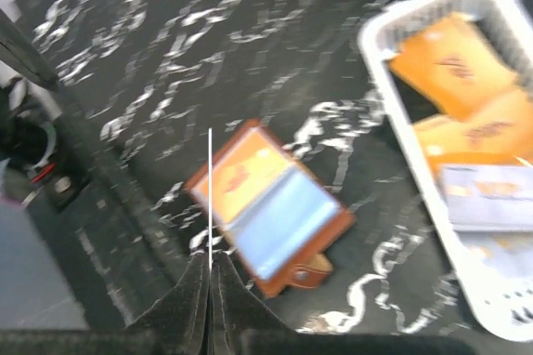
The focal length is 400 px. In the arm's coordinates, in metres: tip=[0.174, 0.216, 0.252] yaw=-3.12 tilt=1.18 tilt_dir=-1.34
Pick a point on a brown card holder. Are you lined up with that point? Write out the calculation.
Brown card holder: pixel (306, 268)
Where the gripper would land if lowered vertically: (335, 288)
Offset right in the picture ≈ -0.016 m
Offset up in the picture ≈ 0.015 m
Picture right, in the arm's axes = (cos(yaw), sin(yaw)) = (cos(-3.12), sin(-3.12)) = (-1.000, -0.022)
Picture up, in the arm's axes = (-sin(yaw), cos(yaw)) = (0.022, -1.000)
Move = offset right × picture right + offset up × picture up = -0.016 × (-1.000, -0.022) + 0.015 × (0.022, -1.000) = (0.016, -0.015) m
Target = tip + move = (0.174, 0.216) + (0.016, -0.015) = (0.190, 0.201) m
Length of the move = √(0.016² + (-0.015)²) = 0.022 m
Lined up (within 0.02 m)? 0.022 ≥ 0.02, so no
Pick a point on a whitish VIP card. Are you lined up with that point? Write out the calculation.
Whitish VIP card: pixel (503, 198)
Where the gripper would land if lowered vertically: (335, 288)
Offset right in the picture ≈ 0.131 m
Offset up in the picture ≈ 0.058 m
Picture right, in the arm's axes = (cos(yaw), sin(yaw)) = (cos(-3.12), sin(-3.12)) = (-1.000, -0.022)
Picture up, in the arm's axes = (-sin(yaw), cos(yaw)) = (0.022, -1.000)
Move = offset right × picture right + offset up × picture up = 0.131 × (-1.000, -0.022) + 0.058 × (0.022, -1.000) = (-0.130, -0.061) m
Target = tip + move = (0.174, 0.216) + (-0.130, -0.061) = (0.044, 0.155) m
Length of the move = √((-0.130)² + (-0.061)²) = 0.144 m
Lined up (within 0.02 m)? 0.144 ≥ 0.02, so no
